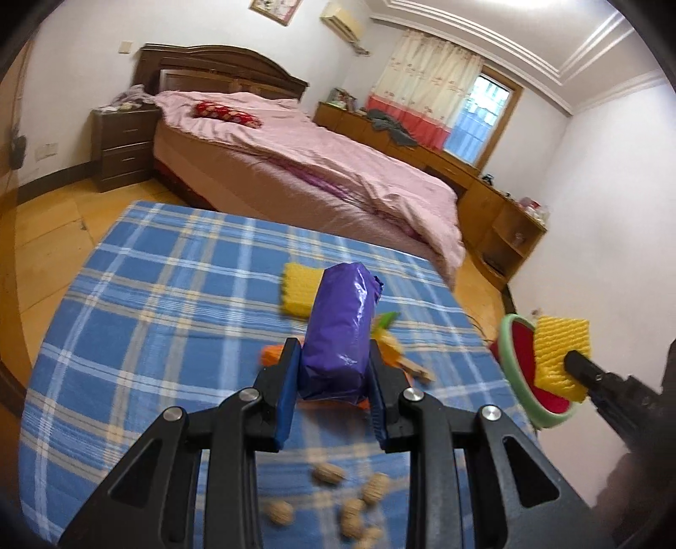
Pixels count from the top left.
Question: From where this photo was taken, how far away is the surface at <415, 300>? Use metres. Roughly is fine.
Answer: It's 0.38 m away.

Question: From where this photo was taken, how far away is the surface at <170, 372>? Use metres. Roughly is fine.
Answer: It's 0.17 m away.

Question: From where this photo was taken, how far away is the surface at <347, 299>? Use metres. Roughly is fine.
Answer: It's 0.12 m away.

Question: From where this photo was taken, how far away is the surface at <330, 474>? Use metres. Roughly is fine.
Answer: It's 0.15 m away.

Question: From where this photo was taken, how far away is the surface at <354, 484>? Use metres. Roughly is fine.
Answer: It's 0.15 m away.

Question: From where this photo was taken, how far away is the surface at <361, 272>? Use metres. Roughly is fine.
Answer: It's 0.14 m away.

